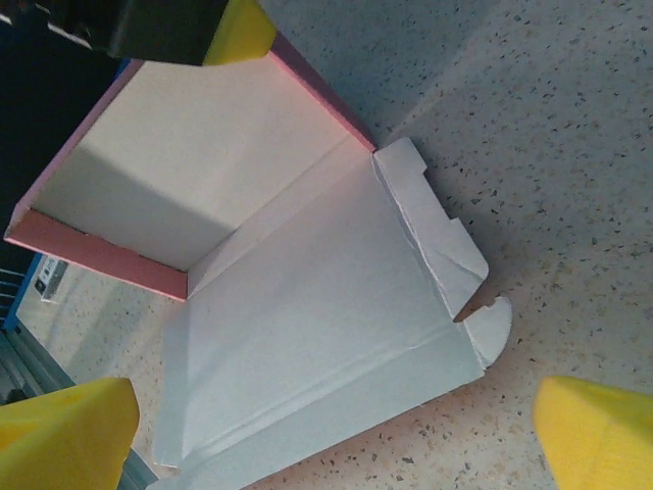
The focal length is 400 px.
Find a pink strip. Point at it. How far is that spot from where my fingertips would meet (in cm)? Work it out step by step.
Where the fingertips would meet: pixel (333, 397), depth ≈ 9.3 cm
Pink strip: pixel (37, 232), depth ≈ 25.0 cm
Ahead = object depth − fingertip depth = 25.0 − 9.3 = 15.7 cm
Right of the fingertips ≈ -18.5 cm
Down from the fingertips ≈ -4.5 cm
Total distance = √(ahead² + right² + down²) = √(15.7² + (-18.5)² + (-4.5)²) = 24.7 cm
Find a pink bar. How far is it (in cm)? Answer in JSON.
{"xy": [118, 84], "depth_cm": 20.5}
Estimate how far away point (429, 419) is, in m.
0.185
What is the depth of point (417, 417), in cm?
18.8
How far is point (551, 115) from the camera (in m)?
0.196
